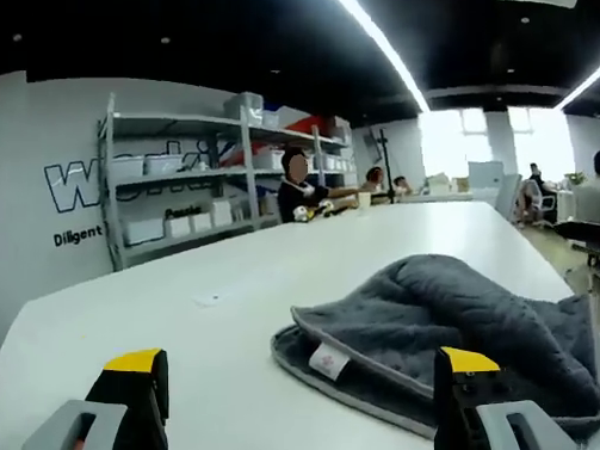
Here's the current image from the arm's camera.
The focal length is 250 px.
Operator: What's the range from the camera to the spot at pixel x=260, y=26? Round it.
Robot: approx. 210 cm
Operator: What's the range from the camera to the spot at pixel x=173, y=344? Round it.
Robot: approx. 27 cm
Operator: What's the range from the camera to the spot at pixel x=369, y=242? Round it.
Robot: approx. 72 cm
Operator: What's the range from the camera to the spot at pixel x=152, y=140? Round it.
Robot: approx. 229 cm
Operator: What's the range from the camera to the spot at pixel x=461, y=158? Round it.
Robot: approx. 482 cm
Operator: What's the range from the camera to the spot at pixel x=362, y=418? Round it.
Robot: approx. 14 cm
